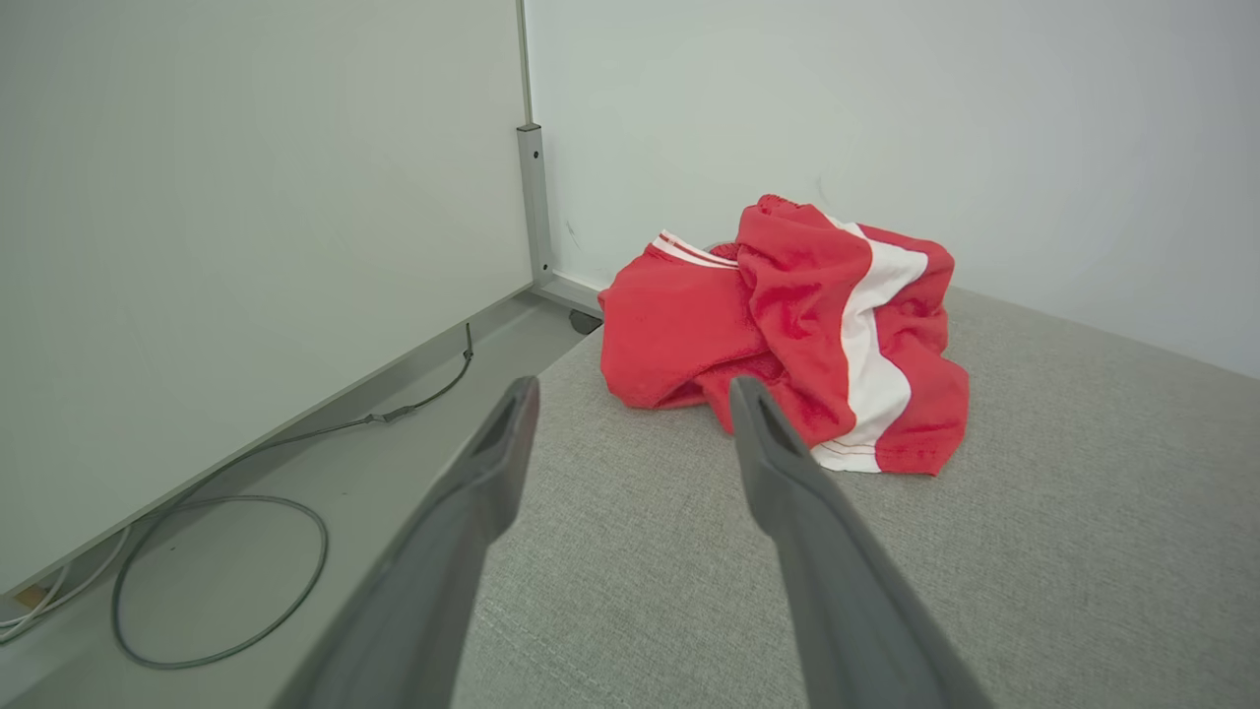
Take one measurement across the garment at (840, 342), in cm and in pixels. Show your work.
Physical size ≈ 25.2 cm
Endpoints: (617, 275), (969, 382)
Apparent size = √((969 − 617)² + (382 − 275)²) = 368 px
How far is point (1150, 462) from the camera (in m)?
0.267
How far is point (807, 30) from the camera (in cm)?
57.0
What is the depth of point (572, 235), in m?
0.930
